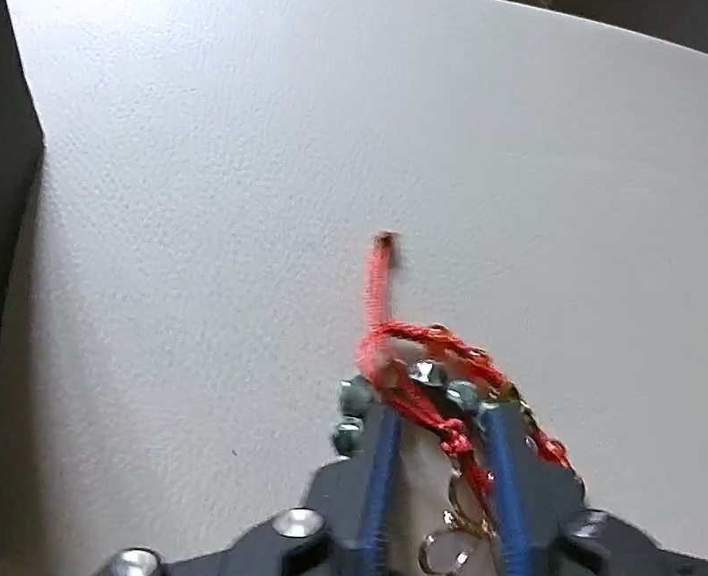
Question: What's the distance from my viewpoint to pixel x=281, y=114? Answer in a sentence.
Answer: Looking through the camera, pixel x=281, y=114 is about 6 inches away.

Question: farther from camera: pixel x=572, y=38 or pixel x=86, y=200? Answer in a sentence.
Answer: Of pixel x=572, y=38 and pixel x=86, y=200, the one with the larger depth is pixel x=572, y=38.

Question: How far is pixel x=351, y=288 from where the picture was taken? Answer in a sentence.
Answer: From the viewpoint of this photo, pixel x=351, y=288 is 5 inches away.

Question: Guess how far pixel x=81, y=343 is from the lens. Answer in a sentence.
Answer: The camera's distance to pixel x=81, y=343 comes out to 5 inches.

Question: dist pixel x=81, y=343 to pixel x=351, y=288? Answer in a sentence.
Answer: A straight line from pixel x=81, y=343 to pixel x=351, y=288 would be 3 inches long.

Question: I'd like the distance from the camera to pixel x=255, y=239. Answer in a sentence.
Answer: Pixel x=255, y=239 lies at roughly 5 inches from the camera.

